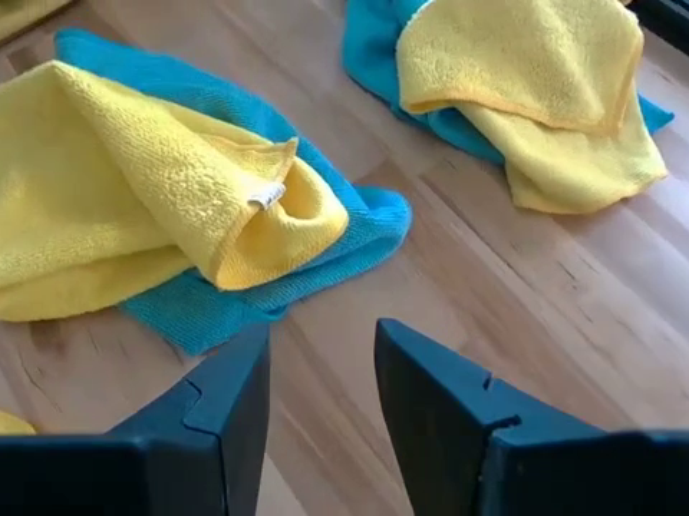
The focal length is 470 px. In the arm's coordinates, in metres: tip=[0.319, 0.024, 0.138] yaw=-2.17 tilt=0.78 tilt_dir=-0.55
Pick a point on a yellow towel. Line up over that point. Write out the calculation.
Yellow towel: pixel (127, 191)
Where the gripper would land: (319, 409)
Offset right in the picture ≈ -0.097 m
Offset up in the picture ≈ 0.102 m
Picture right, in the arm's axes = (cos(yaw), sin(yaw)) = (cos(-2.17), sin(-2.17)) = (-0.564, -0.826)
Picture up, in the arm's axes = (-sin(yaw), cos(yaw)) = (0.826, -0.564)
Move = offset right × picture right + offset up × picture up = -0.097 × (-0.564, -0.826) + 0.102 × (0.826, -0.564) = (0.139, 0.023) m
Target = tip + move = (0.319, 0.024) + (0.139, 0.023) = (0.458, 0.047) m
Distance to move = √(0.139² + 0.023²) = 0.141 m
Lined up already (within 0.02 m)? 0.141 ≥ 0.02, so no
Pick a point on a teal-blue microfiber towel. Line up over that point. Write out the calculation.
Teal-blue microfiber towel: pixel (197, 314)
Where the gripper would land: (319, 409)
Offset right in the picture ≈ -0.067 m
Offset up in the picture ≈ 0.050 m
Picture right, in the arm's axes = (cos(yaw), sin(yaw)) = (cos(-2.17), sin(-2.17)) = (-0.564, -0.826)
Picture up, in the arm's axes = (-sin(yaw), cos(yaw)) = (0.826, -0.564)
Move = offset right × picture right + offset up × picture up = -0.067 × (-0.564, -0.826) + 0.050 × (0.826, -0.564) = (0.079, 0.027) m
Target = tip + move = (0.319, 0.024) + (0.079, 0.027) = (0.398, 0.051) m
Distance to move = √(0.079² + 0.027²) = 0.083 m
Lined up already (within 0.02 m)? 0.083 ≥ 0.02, so no
